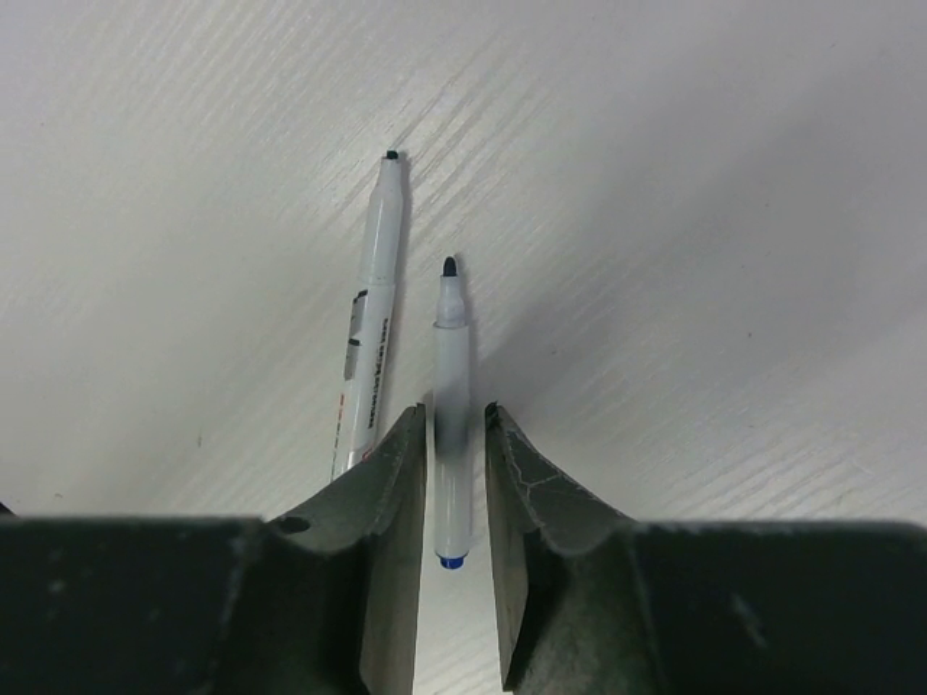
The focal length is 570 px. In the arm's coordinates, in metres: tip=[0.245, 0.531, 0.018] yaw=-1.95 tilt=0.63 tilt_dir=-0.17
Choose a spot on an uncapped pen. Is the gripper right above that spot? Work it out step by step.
Uncapped pen: at (452, 361)
Where the gripper would land: (456, 413)
Error right in the image ~ -0.001 m
Error up in the image ~ 0.016 m
Image right, in the arm's axes = (cos(yaw), sin(yaw)) = (cos(-1.95), sin(-1.95)) = (-0.370, -0.929)
Image up, in the arm's axes = (-sin(yaw), cos(yaw)) = (0.929, -0.370)
Move = error right * image right + error up * image up = -0.001 * (-0.370, -0.929) + 0.016 * (0.929, -0.370) = (0.015, -0.005) m
Target = tip + move = (0.245, 0.531) + (0.015, -0.005) = (0.260, 0.526) m
Distance to move = sqrt(0.015**2 + (-0.005)**2) = 0.016 m
Lined up (within 0.02 m)? 0.016 < 0.02, so yes
